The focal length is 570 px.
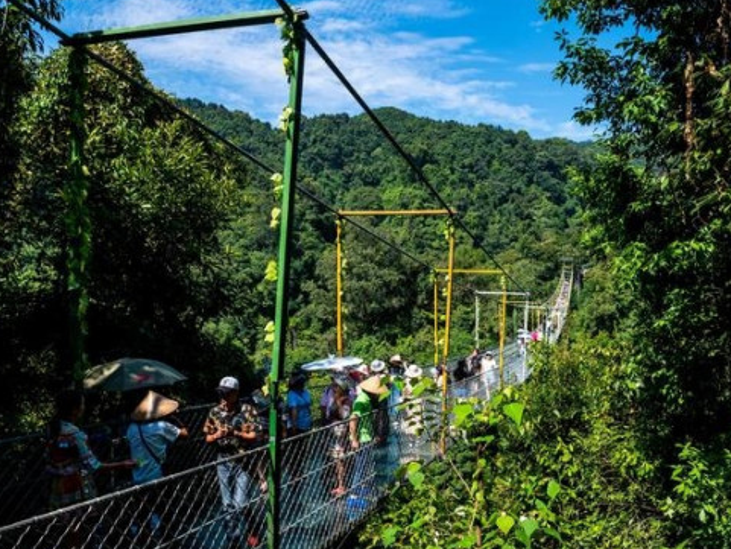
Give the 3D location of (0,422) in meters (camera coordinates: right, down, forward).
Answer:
(-4.74, 1.92, 7.54)

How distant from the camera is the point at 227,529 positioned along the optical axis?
3080 mm

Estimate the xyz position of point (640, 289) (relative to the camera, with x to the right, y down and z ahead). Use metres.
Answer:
(2.57, 0.14, 5.29)

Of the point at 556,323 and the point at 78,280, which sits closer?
the point at 78,280

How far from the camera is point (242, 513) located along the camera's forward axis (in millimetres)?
3194

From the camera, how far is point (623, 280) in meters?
5.12

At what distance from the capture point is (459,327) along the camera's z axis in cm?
4034

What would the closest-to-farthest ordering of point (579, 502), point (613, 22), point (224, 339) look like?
point (613, 22) → point (579, 502) → point (224, 339)

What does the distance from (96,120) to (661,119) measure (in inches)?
316

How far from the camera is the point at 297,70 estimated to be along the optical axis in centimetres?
259

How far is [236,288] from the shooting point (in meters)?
10.2

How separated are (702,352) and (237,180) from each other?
9.64 meters

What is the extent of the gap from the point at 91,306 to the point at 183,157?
2577 millimetres

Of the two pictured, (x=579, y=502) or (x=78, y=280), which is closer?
(x=78, y=280)

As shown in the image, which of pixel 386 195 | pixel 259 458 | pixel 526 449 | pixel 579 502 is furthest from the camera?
pixel 386 195

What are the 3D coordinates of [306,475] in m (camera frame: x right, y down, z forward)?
(-0.38, 1.29, 3.66)

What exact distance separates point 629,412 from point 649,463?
1206 mm

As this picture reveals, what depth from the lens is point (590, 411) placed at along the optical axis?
8.38 metres

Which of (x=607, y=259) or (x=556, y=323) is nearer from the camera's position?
(x=607, y=259)

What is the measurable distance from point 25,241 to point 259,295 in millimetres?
4386

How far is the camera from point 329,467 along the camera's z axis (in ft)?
13.8

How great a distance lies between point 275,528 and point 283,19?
240 centimetres

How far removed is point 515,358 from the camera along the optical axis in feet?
61.0
